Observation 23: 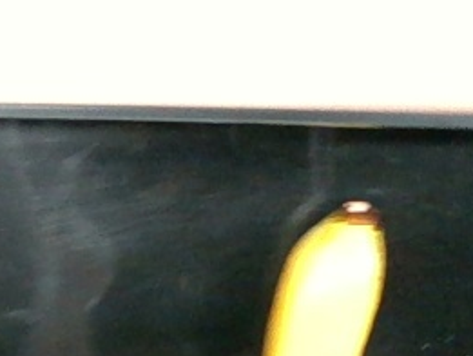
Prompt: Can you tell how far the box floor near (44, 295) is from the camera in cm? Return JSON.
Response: {"value_cm": 30.4}

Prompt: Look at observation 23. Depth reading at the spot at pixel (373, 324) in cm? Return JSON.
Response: {"value_cm": 31.4}

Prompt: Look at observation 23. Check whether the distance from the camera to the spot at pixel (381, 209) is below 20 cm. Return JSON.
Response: {"value": false}

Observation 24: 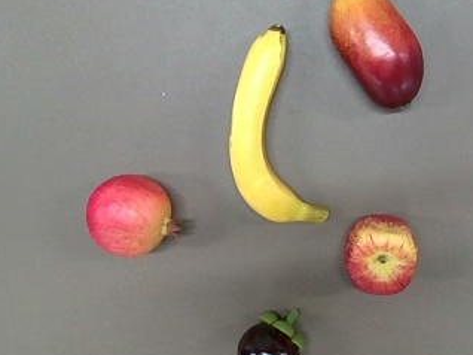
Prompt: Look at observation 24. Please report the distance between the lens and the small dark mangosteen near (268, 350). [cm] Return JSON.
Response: {"value_cm": 55.2}

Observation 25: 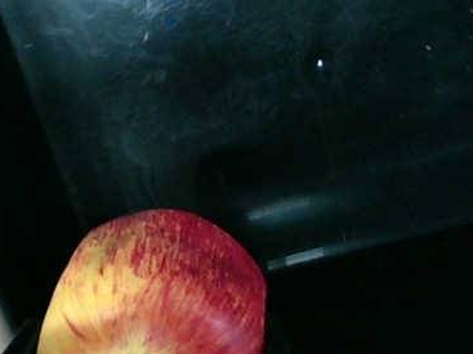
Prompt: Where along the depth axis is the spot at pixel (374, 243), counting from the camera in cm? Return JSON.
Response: {"value_cm": 30.0}

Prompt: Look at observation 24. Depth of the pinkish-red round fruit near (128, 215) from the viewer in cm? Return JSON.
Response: {"value_cm": 52.8}

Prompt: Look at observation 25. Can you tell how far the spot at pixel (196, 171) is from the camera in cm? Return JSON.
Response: {"value_cm": 27.2}

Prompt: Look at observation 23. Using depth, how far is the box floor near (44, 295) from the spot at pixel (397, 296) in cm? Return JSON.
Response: {"value_cm": 15.5}

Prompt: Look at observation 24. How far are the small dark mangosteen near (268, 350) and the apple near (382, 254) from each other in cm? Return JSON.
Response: {"value_cm": 14.6}

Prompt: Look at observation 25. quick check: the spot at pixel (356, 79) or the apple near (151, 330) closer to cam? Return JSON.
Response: {"value": "apple near (151, 330)"}

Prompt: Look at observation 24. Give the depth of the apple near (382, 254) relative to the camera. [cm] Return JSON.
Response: {"value_cm": 50.5}

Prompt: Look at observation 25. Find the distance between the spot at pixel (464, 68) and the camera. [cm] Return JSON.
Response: {"value_cm": 26.9}

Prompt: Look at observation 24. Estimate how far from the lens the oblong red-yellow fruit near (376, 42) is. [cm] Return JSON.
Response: {"value_cm": 48.0}

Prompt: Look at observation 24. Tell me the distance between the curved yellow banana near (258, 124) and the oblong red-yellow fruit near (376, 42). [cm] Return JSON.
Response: {"value_cm": 12.9}

